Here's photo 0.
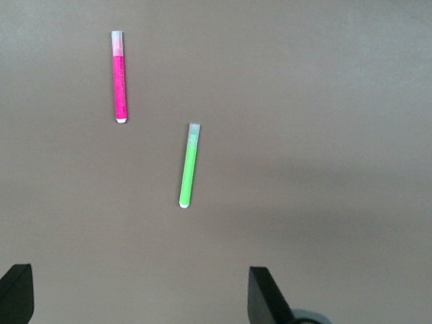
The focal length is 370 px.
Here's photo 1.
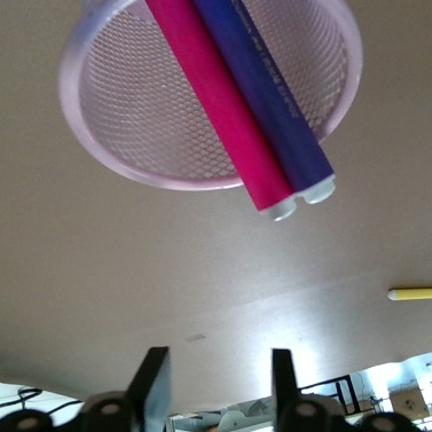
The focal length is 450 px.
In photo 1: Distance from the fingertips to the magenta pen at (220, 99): 99 mm.
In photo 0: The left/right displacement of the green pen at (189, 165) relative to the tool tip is 45 mm right.
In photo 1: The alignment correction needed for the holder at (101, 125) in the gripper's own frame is 39 mm left and 90 mm up.
